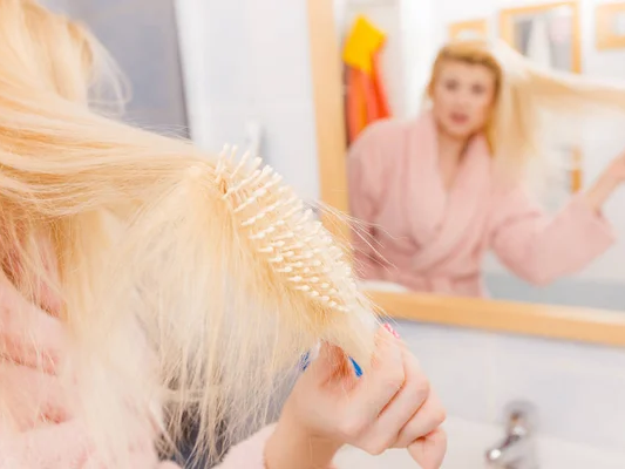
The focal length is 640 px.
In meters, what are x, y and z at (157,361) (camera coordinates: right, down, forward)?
(-0.12, 0.10, 0.49)

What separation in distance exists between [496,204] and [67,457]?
2.14 ft

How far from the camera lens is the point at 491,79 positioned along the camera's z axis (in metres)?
0.88

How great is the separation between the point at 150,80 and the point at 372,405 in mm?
929

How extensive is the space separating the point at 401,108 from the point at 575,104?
25cm

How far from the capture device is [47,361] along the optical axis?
18.5 inches

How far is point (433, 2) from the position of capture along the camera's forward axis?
89 cm

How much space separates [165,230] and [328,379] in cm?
15

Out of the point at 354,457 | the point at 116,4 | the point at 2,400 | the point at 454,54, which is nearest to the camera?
the point at 2,400

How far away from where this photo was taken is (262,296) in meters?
0.33

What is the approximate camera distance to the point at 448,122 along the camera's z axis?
3.02 feet

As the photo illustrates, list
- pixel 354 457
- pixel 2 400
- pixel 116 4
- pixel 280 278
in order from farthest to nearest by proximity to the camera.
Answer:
pixel 116 4 → pixel 354 457 → pixel 2 400 → pixel 280 278

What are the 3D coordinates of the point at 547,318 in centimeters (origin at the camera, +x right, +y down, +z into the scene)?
(33, 12, 88)

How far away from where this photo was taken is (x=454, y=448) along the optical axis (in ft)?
3.17

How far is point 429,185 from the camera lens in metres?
0.96

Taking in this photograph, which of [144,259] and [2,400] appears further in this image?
[2,400]

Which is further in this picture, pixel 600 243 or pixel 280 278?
pixel 600 243

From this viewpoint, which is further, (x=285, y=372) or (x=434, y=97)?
(x=434, y=97)

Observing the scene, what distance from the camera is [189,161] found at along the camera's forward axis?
34cm

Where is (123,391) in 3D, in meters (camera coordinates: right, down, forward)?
(-0.14, 0.11, 0.45)

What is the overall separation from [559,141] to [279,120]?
48cm

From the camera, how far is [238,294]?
33 centimetres

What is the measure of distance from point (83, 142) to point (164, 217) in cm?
8
